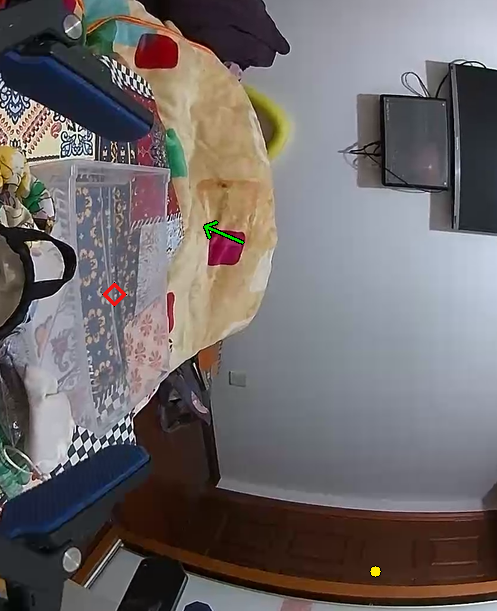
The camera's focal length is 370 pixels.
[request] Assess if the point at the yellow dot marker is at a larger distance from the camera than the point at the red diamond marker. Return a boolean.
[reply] true
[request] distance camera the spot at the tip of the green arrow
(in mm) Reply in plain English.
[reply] Close to 764 mm.
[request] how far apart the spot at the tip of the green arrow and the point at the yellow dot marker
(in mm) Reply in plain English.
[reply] Roughly 1987 mm.
